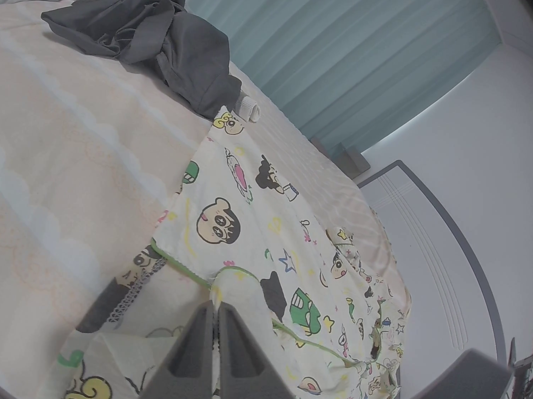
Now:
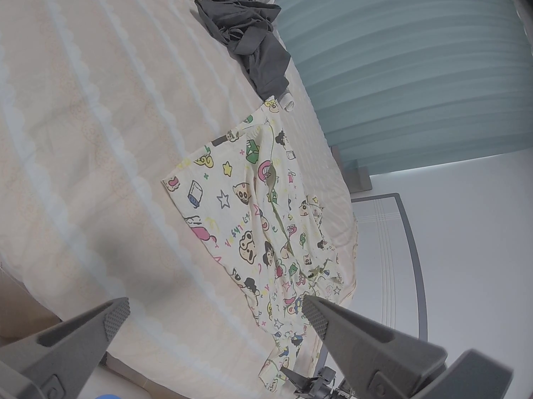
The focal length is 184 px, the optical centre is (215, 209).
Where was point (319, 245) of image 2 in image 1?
[367, 294]
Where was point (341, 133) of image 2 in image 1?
[316, 121]
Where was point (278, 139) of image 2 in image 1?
[261, 181]
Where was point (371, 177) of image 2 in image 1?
[364, 153]
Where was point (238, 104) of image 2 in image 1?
[156, 149]
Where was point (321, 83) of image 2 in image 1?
[276, 76]
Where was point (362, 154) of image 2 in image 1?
[345, 134]
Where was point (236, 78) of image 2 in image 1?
[141, 102]
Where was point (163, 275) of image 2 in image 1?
out of view
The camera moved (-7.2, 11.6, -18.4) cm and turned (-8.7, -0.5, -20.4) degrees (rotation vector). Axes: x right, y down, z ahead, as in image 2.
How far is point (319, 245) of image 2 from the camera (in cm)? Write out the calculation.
In image 1: (367, 294)
Lens distortion: too large to triangulate
Depth by eye ≈ 49.5 cm
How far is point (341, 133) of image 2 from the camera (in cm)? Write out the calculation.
In image 1: (316, 121)
Lens distortion: too large to triangulate
Depth by eye ≈ 132.0 cm
